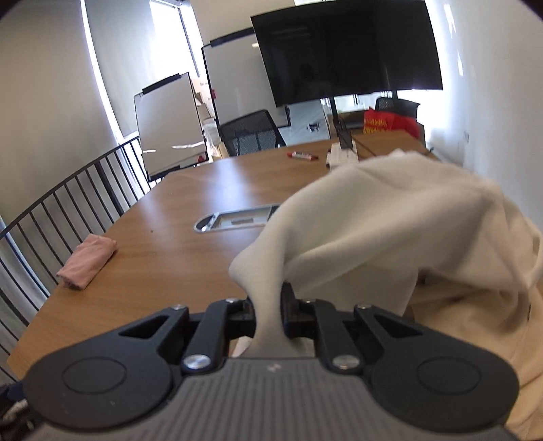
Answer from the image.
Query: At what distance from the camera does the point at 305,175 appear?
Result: 1.459 m
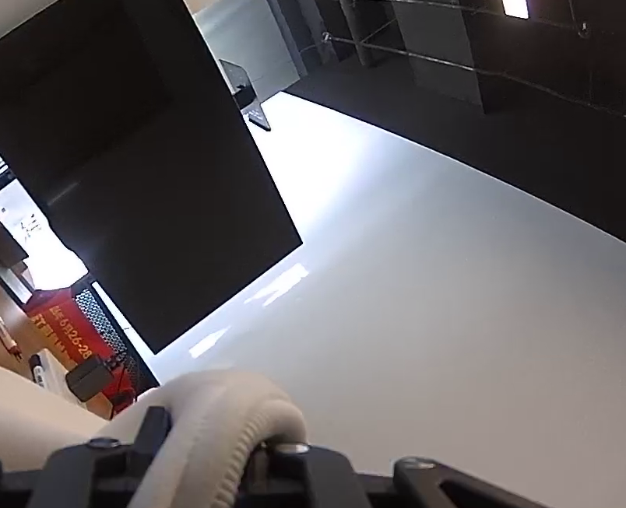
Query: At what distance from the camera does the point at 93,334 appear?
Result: 1.164 m
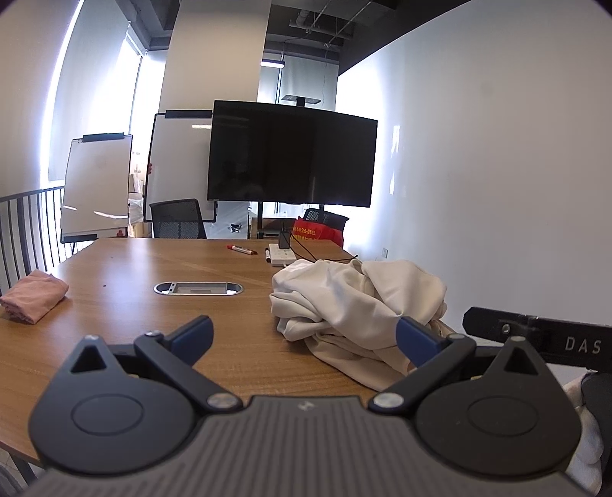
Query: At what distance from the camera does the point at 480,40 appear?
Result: 1.070 m
